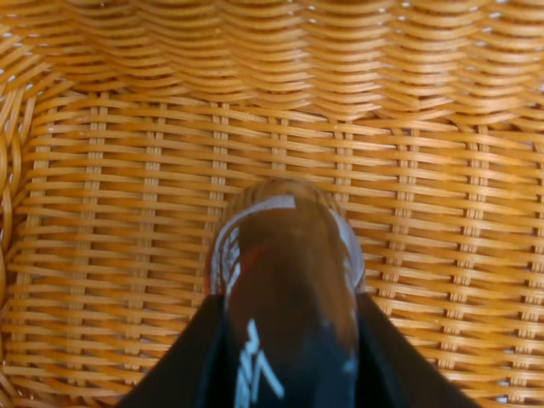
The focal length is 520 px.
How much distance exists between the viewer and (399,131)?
7.00 inches

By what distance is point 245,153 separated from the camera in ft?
0.604

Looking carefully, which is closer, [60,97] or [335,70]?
[335,70]

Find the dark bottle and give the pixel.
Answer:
(285, 246)

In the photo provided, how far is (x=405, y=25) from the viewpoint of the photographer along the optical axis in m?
0.138

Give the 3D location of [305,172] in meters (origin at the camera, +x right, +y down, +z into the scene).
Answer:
(0.011, -0.011, 0.181)

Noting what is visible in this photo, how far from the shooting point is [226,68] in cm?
16.6

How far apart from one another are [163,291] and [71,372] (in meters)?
0.096

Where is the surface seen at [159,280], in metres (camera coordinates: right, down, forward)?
(-0.042, 0.027, 0.187)

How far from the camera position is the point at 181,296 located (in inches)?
7.31

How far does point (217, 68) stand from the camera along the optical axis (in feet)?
0.550

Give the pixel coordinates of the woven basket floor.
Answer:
[110,255]

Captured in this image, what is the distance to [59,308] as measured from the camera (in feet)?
0.627

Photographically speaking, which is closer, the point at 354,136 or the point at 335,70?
the point at 335,70

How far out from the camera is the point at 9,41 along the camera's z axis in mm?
171

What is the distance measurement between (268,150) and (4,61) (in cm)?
9.4

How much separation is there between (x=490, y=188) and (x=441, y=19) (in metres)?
0.064

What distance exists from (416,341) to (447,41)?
97mm
